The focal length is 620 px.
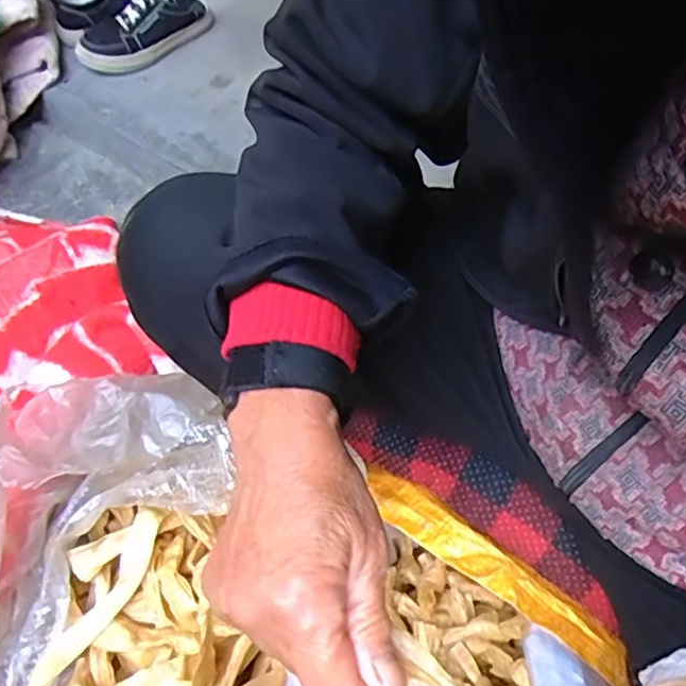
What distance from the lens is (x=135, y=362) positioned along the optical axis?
1.960ft

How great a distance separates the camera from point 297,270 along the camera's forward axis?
30.3 cm

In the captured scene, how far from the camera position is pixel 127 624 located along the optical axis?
510 mm

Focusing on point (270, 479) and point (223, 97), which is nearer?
point (270, 479)

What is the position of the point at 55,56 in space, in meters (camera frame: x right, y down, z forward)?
(-0.486, -0.485, 1.058)

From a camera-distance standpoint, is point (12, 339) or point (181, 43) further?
point (181, 43)

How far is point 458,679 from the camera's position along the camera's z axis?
1.615ft

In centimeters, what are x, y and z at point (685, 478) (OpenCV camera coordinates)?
(17.7, 7.0, 32.0)

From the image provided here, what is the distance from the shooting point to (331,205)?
1.029 feet

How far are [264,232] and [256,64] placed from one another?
93.8cm

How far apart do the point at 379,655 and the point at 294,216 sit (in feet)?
0.668

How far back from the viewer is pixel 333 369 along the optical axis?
300mm

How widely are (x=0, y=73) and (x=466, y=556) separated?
1.042 m

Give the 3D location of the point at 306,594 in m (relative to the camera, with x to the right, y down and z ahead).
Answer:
(-0.014, 0.097, 0.243)

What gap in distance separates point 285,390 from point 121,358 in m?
0.348

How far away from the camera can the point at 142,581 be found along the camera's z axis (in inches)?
20.57

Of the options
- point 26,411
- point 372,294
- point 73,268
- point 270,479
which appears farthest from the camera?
point 73,268

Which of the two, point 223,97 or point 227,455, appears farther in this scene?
point 223,97

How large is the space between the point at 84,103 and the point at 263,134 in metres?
0.835

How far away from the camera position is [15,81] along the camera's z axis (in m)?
1.047

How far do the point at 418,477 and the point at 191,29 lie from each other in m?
0.953

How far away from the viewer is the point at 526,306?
0.397 metres

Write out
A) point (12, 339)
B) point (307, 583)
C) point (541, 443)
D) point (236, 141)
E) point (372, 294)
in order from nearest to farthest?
point (307, 583) → point (372, 294) → point (541, 443) → point (12, 339) → point (236, 141)
